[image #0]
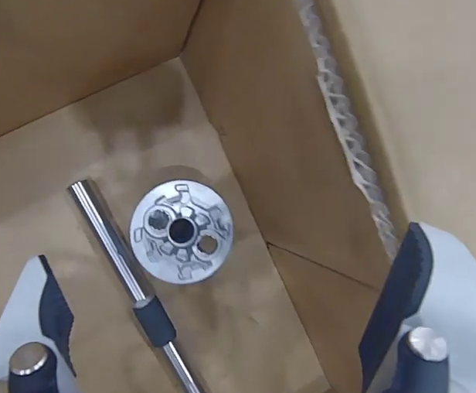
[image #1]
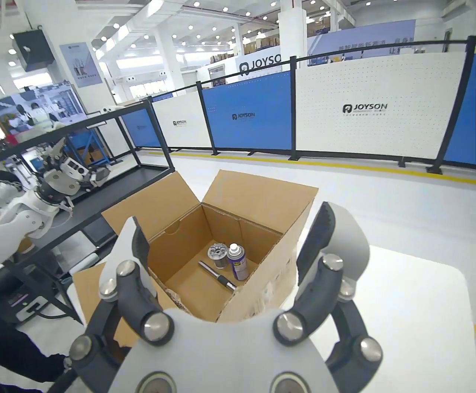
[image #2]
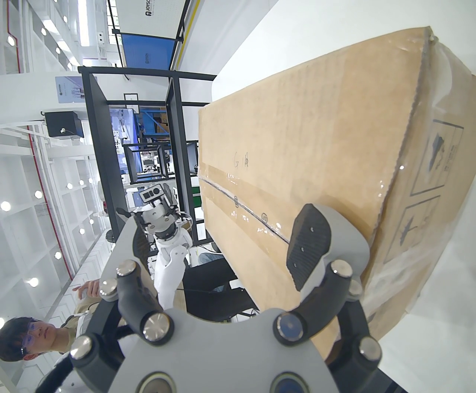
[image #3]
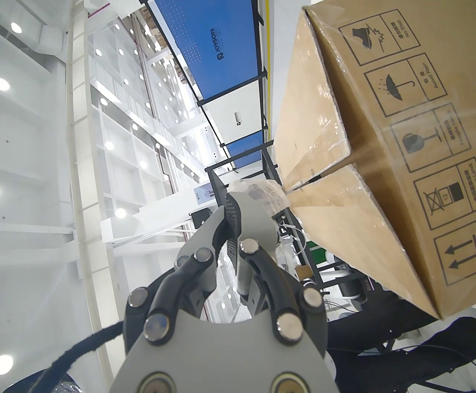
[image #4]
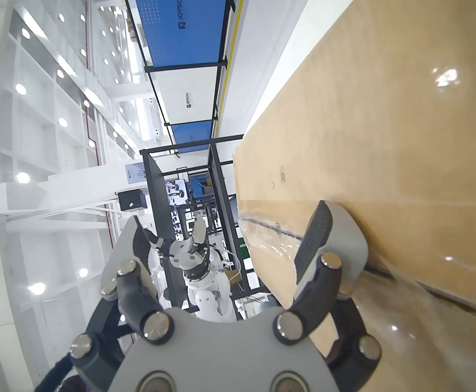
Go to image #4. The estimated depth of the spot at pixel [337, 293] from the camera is 6.5cm.
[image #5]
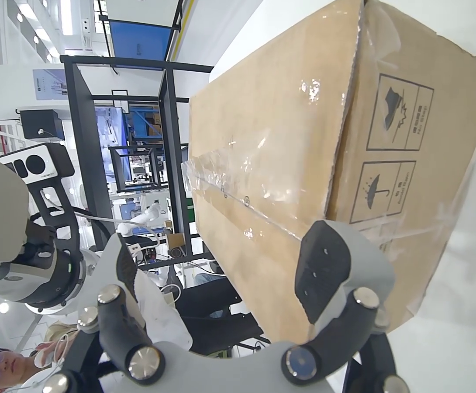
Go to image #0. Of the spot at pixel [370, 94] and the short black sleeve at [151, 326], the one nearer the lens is the spot at pixel [370, 94].
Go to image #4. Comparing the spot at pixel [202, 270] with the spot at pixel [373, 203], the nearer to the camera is the spot at pixel [373, 203].
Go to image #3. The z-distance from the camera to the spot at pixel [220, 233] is 10.6cm.
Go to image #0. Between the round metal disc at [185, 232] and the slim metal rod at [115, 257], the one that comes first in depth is the round metal disc.
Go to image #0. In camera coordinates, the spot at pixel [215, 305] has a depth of 27.4cm.
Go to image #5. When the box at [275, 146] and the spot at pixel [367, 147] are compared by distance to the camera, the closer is the spot at pixel [367, 147].
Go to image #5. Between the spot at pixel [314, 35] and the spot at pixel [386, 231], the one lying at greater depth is the spot at pixel [386, 231].
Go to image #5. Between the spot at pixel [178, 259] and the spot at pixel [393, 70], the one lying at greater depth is the spot at pixel [178, 259].
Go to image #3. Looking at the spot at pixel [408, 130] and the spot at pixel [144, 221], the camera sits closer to the spot at pixel [408, 130].
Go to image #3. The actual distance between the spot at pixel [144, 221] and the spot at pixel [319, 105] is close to 401.1cm.
